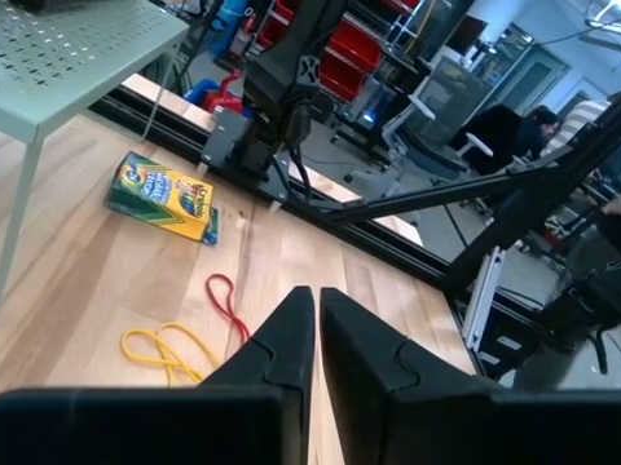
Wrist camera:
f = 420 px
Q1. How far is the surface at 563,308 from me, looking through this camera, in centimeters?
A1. 73.9 cm

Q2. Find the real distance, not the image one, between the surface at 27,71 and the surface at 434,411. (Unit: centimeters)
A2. 24.6 cm

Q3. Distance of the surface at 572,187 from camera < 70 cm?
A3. Yes

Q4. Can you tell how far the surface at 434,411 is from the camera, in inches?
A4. 1.8 in

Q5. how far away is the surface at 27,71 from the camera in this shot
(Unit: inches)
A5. 8.0 in

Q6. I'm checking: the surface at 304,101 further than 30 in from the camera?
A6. No

